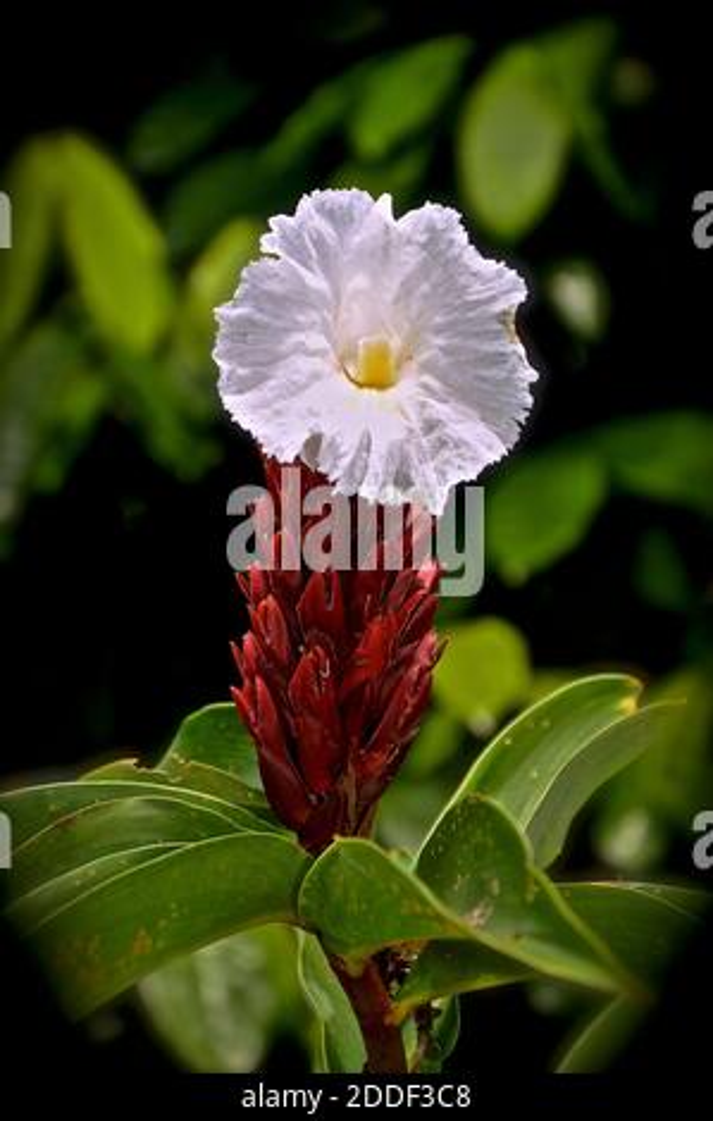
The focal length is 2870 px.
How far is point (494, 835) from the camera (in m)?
0.650
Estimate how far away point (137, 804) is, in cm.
69.4
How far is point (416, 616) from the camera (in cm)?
69.4
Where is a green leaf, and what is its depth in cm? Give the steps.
Pixel: (594, 907)
Edges: (413, 967), (709, 902)
Apparent size = sqrt((709 - 413)**2 + (967 - 902)**2) = 303 px
True size ~ 7.2 cm
Depth = focal length * true size / apparent size = 2870 * 7.2 / 303 = 68.2 cm
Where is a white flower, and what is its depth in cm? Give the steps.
Pixel: (375, 349)
Edges: (261, 246), (501, 454)
Apparent size = sqrt((501 - 261)**2 + (454 - 246)**2) = 318 px
True size ~ 7.6 cm
Depth = focal length * true size / apparent size = 2870 * 7.6 / 318 = 68.6 cm
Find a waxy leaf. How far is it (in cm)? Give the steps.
Pixel: (168, 912)
Edges: (48, 967), (304, 852)
Apparent size = sqrt((304 - 48)**2 + (967 - 852)**2) = 281 px
True size ~ 6.5 cm
Depth = focal length * true size / apparent size = 2870 * 6.5 / 281 = 66.4 cm
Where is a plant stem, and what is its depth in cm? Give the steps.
Pixel: (373, 1017)
Edges: (335, 957), (394, 1072)
Apparent size = sqrt((394 - 335)**2 + (1072 - 957)**2) = 129 px
True size ~ 3.2 cm
Depth = focal length * true size / apparent size = 2870 * 3.2 / 129 = 71.2 cm
